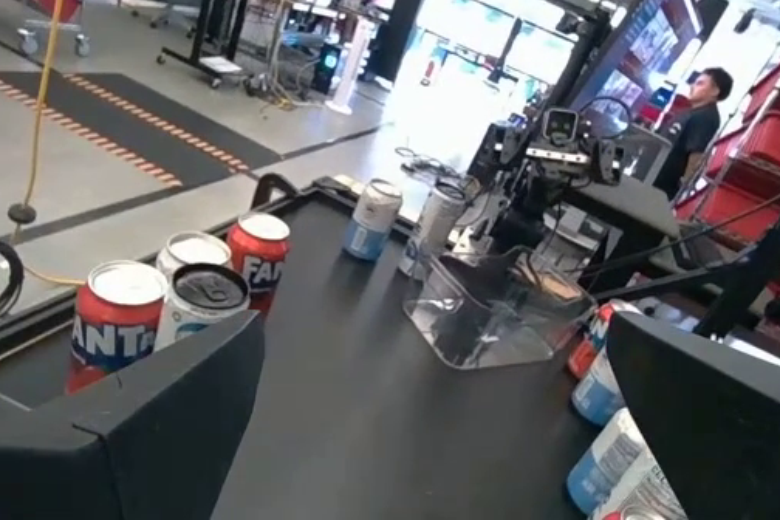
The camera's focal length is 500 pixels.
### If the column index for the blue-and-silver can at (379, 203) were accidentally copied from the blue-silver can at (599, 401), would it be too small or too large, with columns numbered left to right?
Too large

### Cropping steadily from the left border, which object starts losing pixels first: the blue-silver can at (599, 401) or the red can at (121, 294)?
The red can

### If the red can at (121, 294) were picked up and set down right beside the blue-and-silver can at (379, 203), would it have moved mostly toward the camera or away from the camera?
Away from the camera

